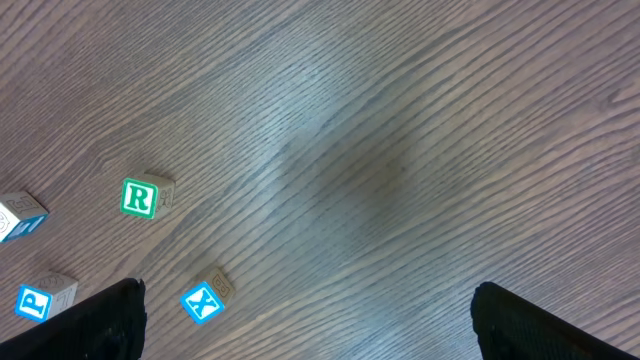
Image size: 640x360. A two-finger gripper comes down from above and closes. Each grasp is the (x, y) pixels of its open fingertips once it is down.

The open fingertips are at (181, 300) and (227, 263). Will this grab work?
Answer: Yes

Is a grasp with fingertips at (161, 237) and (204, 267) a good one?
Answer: No

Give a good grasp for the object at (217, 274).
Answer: [[191, 275], [232, 307]]

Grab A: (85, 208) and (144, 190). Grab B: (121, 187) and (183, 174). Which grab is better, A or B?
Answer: B

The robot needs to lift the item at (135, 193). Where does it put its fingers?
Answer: [[120, 185], [186, 208]]

